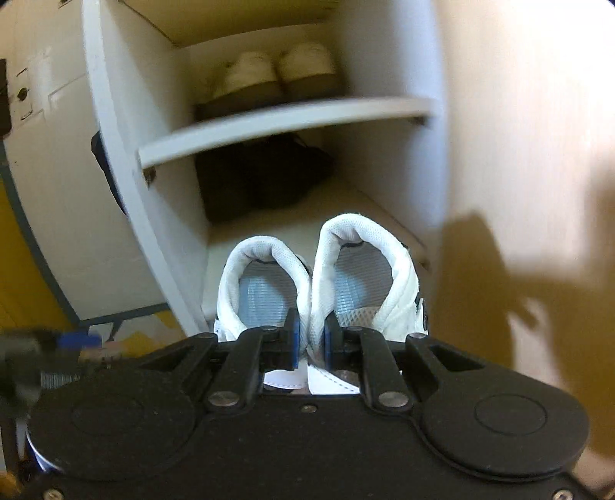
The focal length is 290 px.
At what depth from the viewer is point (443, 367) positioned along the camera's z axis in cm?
6.6

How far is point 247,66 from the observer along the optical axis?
15.17 inches

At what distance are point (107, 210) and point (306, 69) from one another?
2.890 feet

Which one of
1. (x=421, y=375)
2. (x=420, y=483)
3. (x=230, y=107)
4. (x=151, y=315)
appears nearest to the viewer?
(x=420, y=483)

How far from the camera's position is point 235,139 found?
23.1cm

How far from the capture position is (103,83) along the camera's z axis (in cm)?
17.4

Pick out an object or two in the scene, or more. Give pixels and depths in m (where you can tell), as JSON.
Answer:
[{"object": "white shoe cabinet", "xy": [285, 119], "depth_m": 0.234}, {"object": "wooden door", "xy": [531, 154]}]

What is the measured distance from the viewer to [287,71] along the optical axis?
0.415m

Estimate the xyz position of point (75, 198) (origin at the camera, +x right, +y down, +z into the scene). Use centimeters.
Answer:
(-90.7, -20.6, 79.3)

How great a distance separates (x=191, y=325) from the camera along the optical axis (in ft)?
1.053

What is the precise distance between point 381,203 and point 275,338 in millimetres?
436

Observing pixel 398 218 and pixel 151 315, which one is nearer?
pixel 398 218

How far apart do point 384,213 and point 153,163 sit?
37.9cm

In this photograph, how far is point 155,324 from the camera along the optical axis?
39.78 inches

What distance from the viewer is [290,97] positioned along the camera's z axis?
1.401 ft

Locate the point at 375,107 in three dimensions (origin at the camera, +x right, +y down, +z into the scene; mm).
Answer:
(60, -140, 246)

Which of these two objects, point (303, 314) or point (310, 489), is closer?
point (310, 489)

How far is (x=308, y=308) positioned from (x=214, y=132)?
0.184 m
